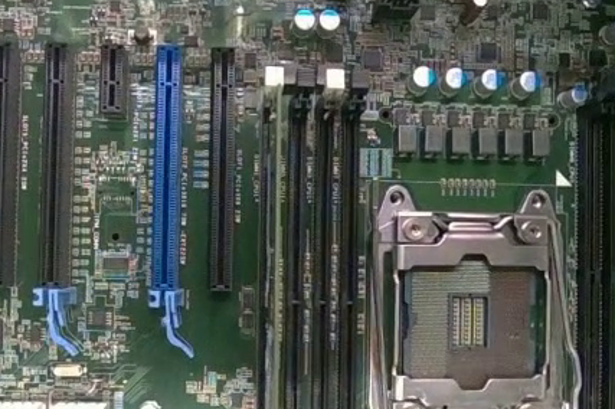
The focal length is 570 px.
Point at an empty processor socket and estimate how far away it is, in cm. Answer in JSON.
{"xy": [467, 323], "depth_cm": 21.9}
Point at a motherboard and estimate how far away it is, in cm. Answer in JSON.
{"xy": [137, 346], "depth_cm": 21.6}
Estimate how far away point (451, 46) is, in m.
0.224
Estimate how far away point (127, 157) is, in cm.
21.8
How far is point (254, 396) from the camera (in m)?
0.217
